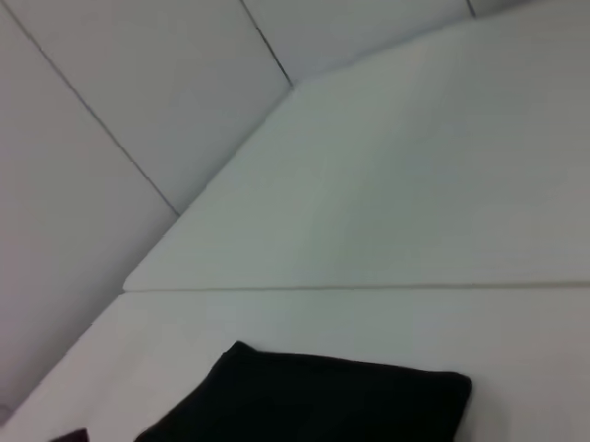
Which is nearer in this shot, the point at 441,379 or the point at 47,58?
the point at 441,379

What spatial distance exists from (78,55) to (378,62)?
0.501m

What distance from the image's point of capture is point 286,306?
573 mm

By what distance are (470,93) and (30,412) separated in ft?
2.264

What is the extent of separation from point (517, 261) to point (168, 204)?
0.676m

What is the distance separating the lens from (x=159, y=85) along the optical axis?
970 millimetres

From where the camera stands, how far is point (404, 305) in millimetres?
476

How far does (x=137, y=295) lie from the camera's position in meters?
0.812

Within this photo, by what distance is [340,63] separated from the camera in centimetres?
109.2

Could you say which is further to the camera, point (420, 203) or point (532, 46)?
point (532, 46)

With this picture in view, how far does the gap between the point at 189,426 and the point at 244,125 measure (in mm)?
705

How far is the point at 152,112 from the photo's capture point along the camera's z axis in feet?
3.151

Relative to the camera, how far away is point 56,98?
85.0 cm

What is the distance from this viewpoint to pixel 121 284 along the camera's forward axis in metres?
0.921

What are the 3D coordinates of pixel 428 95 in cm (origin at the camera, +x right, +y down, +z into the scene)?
(17.7, -17.8, 78.3)

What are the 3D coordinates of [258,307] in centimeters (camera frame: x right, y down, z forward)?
(-4.6, 9.1, 60.1)

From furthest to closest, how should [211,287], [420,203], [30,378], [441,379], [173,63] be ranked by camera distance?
1. [173,63]
2. [30,378]
3. [211,287]
4. [420,203]
5. [441,379]
